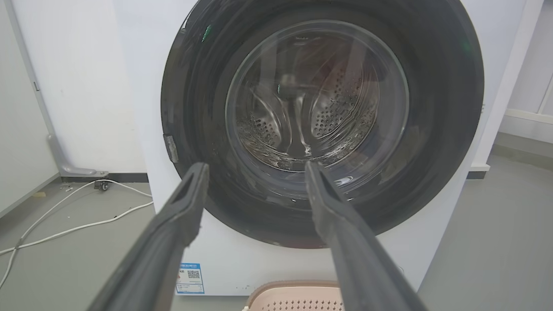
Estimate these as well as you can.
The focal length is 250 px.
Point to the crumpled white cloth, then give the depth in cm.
There isn't a crumpled white cloth in this view.
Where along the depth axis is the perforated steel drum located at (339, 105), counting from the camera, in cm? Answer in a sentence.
From the lens, the perforated steel drum located at (339, 105) is about 46.1 cm away.
